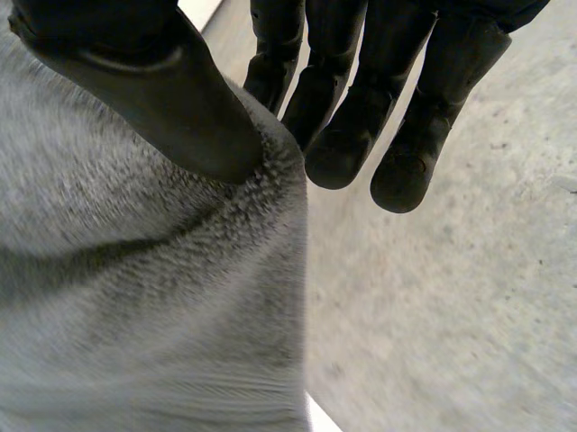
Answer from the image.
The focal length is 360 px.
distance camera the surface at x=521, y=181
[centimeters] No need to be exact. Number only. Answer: 58
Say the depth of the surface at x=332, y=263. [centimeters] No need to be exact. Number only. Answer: 70
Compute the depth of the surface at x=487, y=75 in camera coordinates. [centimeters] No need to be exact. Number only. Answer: 63
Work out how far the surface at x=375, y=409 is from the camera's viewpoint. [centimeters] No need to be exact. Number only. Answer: 63
